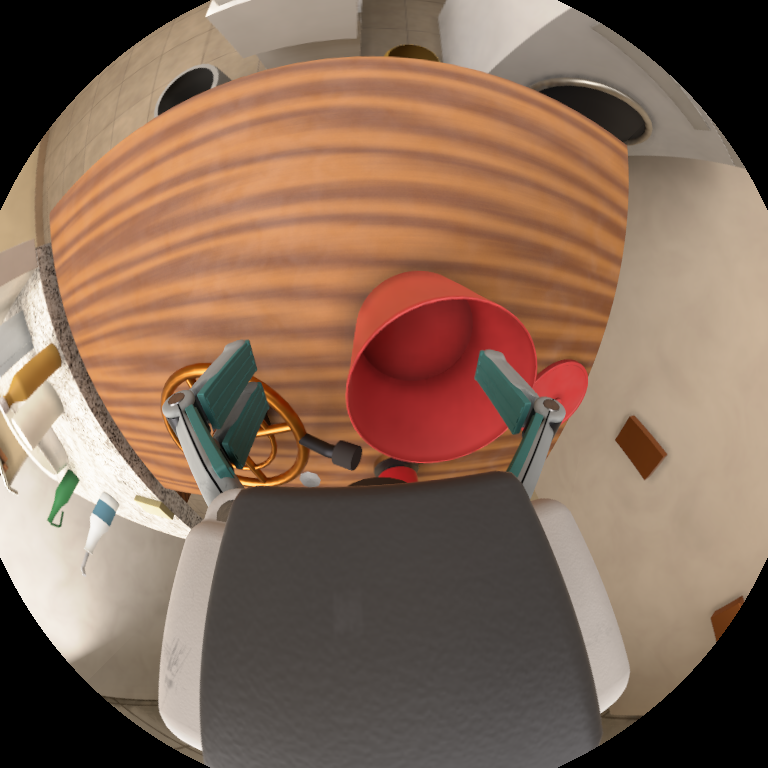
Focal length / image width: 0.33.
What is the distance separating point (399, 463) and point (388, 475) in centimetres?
3.6

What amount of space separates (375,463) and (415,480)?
7.3 cm

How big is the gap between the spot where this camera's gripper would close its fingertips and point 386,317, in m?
0.04

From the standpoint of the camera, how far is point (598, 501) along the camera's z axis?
43.90 inches

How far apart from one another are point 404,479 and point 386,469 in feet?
0.17

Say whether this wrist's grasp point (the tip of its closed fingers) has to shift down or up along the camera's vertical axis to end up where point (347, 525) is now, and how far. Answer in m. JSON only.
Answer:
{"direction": "down", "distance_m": 0.020}

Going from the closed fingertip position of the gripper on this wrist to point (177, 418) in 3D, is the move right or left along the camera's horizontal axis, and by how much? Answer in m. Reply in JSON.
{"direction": "left", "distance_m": 0.065}

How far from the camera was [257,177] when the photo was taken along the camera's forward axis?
0.17m

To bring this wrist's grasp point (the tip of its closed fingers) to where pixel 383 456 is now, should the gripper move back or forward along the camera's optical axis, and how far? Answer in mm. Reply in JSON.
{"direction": "forward", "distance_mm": 262}

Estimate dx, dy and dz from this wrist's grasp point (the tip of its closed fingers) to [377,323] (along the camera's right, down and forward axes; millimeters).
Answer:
(4, -30, 25)

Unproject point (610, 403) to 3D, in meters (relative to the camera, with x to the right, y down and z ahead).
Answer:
(1.372, 0.118, 1.104)

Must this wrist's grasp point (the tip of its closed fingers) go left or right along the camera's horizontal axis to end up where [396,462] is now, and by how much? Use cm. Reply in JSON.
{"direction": "right", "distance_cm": 2.8}

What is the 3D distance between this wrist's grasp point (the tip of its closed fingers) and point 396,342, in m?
0.16

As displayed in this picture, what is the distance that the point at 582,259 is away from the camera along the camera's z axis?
23.4cm

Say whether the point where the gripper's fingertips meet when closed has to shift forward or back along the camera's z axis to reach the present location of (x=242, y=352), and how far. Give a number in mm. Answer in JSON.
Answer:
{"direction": "back", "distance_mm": 24}

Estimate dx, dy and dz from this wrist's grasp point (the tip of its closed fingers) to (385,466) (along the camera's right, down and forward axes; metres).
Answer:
(0.011, 0.142, 0.267)

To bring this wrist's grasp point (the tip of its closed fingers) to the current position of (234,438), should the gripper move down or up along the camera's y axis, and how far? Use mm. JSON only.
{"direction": "down", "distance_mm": 32}

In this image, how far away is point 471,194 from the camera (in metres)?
0.20

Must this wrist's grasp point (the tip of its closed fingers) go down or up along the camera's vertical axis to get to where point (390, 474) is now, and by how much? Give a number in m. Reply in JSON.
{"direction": "down", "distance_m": 0.145}

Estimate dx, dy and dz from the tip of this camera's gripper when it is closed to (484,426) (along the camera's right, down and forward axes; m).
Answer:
(0.103, 0.048, 0.093)
